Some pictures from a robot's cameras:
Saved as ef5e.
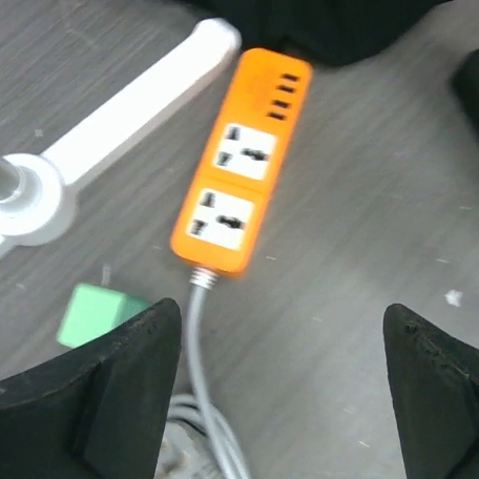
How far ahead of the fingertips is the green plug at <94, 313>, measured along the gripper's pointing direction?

Close to 2.7 in.

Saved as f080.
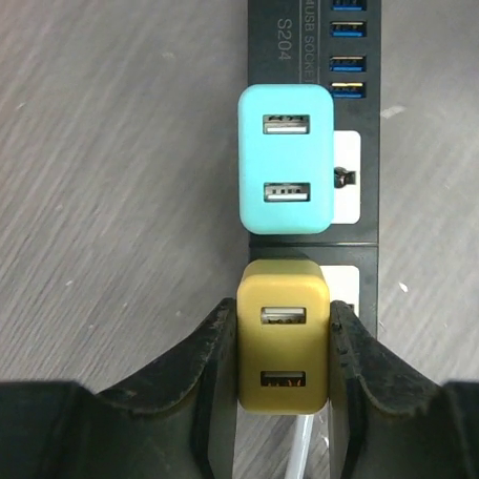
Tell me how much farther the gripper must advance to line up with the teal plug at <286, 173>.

0.5 in.

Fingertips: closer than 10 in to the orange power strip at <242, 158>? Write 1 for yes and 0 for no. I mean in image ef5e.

1

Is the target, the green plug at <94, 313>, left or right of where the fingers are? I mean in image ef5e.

Hmm, left.

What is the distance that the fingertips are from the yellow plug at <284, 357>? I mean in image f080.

The yellow plug at <284, 357> is 1.1 in away.

